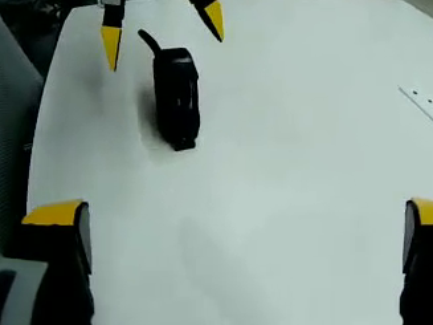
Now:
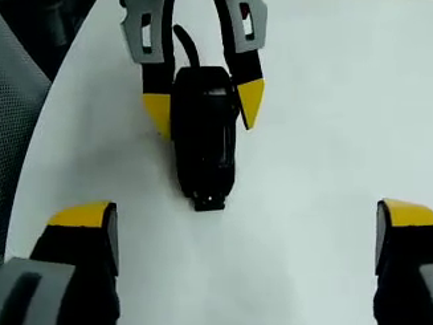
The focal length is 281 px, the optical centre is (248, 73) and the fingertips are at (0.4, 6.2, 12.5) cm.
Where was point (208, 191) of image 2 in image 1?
[182, 133]
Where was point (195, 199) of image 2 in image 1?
[174, 142]
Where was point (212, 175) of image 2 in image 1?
[184, 117]
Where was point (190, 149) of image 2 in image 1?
[169, 101]
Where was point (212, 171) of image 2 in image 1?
[183, 113]
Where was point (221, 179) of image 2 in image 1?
[191, 120]
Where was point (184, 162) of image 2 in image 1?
[161, 110]
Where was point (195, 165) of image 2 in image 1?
[170, 111]
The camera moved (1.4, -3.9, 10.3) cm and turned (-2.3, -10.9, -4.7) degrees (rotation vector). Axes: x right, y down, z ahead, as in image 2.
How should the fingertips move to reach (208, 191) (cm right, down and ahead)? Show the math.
Match in image 1: (182, 133)
Lens distortion: too large to triangulate
Depth ≈ 19.7 cm
Right of the camera ≈ -3.0 cm
Down from the camera ≈ 8.9 cm
From the fingertips = (right, down, depth) - fingertips = (-3.0, 8.9, 19.7) - (0.4, 6.2, 12.5) = (-3.4, 2.7, 7.2) cm
Between the fingers? no
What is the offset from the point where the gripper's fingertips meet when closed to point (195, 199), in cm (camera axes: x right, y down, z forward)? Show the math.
Match in image 1: (174, 142)
Lens distortion: too large to triangulate
Depth ≈ 20.1 cm
Right of the camera ≈ -4.2 cm
Down from the camera ≈ 9.8 cm
From the fingertips = (right, down, depth) - fingertips = (-4.2, 9.8, 20.1) - (0.4, 6.2, 12.5) = (-4.6, 3.6, 7.6) cm
Between the fingers? no
